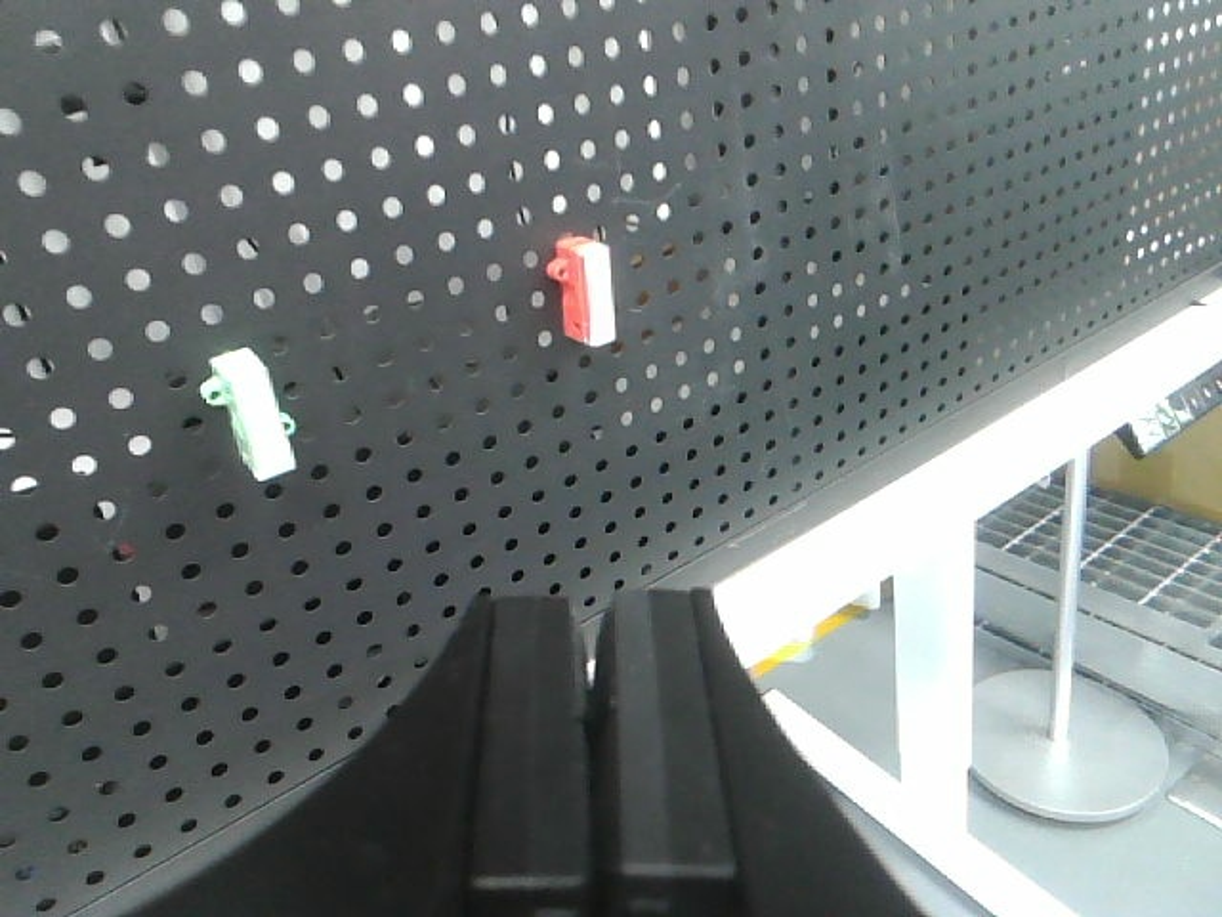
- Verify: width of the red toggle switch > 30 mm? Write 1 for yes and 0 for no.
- 0
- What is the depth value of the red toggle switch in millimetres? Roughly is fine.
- ~339 mm
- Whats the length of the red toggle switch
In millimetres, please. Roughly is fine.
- ~40 mm
